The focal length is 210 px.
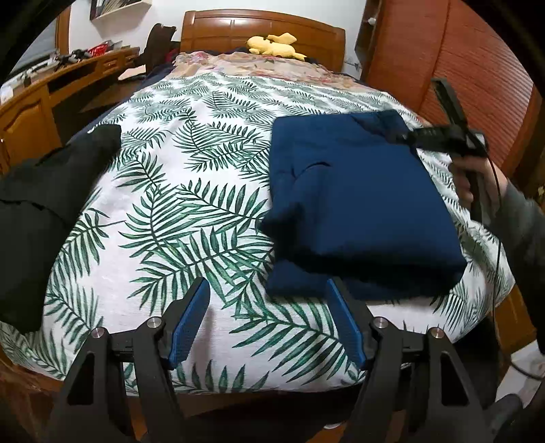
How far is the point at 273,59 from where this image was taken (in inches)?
44.41

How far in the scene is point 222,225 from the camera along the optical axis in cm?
19.1

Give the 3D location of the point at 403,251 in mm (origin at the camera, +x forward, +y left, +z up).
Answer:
(133, -102, -16)

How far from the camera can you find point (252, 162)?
0.289 m

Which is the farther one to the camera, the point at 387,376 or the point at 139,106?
the point at 139,106

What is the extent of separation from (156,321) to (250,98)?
23.71 inches

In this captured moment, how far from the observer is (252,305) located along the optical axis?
0.452 ft

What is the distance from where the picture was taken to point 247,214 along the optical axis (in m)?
0.206

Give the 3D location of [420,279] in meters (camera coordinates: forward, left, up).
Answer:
(0.156, -0.144, -0.047)

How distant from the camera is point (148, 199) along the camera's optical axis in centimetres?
20.9

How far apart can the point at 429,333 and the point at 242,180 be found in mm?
241

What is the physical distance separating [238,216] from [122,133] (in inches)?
14.13

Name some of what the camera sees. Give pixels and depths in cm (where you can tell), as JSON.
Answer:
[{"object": "folded navy-blue fleece garment", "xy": [358, 204]}, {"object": "palm-leaf-print bedspread", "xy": [191, 190], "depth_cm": 22.6}, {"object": "black garment", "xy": [41, 204]}]

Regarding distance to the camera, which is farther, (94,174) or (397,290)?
(94,174)

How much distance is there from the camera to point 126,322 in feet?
0.376

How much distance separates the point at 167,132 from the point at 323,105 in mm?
507

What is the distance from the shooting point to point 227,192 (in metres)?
0.232

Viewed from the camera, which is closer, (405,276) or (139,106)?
(405,276)
